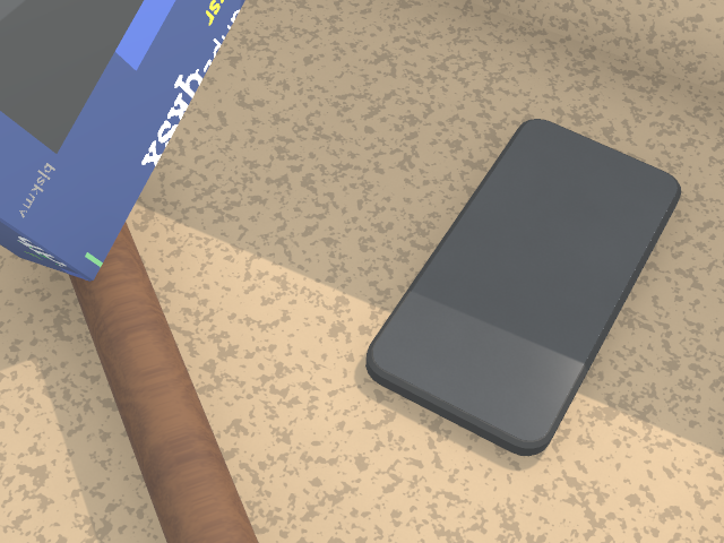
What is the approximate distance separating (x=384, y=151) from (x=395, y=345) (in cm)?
9.8

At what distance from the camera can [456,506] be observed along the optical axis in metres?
0.39

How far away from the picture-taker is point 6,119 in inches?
14.16

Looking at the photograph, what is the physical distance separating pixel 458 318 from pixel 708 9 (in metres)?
0.17

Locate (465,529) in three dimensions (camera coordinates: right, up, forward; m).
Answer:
(0.033, -0.081, 0.380)

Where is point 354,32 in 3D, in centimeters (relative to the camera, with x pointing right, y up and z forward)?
(-0.3, 10.2, 51.7)

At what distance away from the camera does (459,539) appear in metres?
0.38

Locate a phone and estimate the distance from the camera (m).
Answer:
(525,286), 0.430 m

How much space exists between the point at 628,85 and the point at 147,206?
8.17 inches

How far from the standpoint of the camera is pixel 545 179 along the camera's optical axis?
46.2cm

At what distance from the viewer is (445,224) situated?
45.6 centimetres

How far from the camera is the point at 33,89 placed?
36.5 cm

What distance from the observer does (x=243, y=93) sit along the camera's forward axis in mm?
490

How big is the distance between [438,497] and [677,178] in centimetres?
17.4

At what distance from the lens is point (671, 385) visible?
0.42 meters
